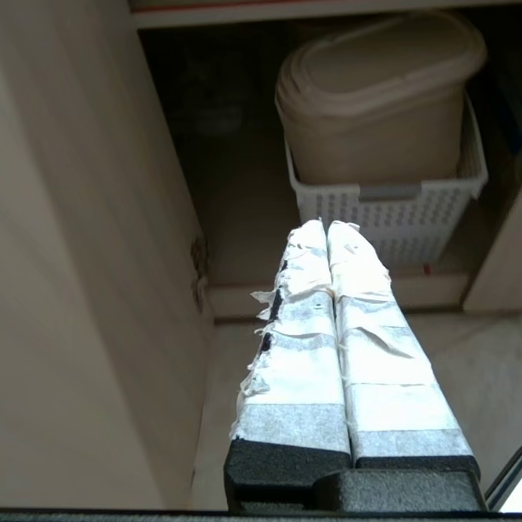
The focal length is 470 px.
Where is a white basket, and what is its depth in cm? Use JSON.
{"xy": [406, 216], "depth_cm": 65.6}
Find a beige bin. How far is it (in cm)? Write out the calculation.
Pixel: (370, 84)
Opposite edges: (279, 112), (462, 91)
Size in pixels = √((462 − 279)² + (112 − 91)²) = 184 px
Physical size ≈ 21.9 cm
Distance from the camera = focal length × physical size / size in pixels = 470 × 21.9 / 184 = 55.9 cm
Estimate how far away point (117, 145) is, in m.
0.408
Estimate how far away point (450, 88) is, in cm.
54.3
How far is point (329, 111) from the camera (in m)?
0.525
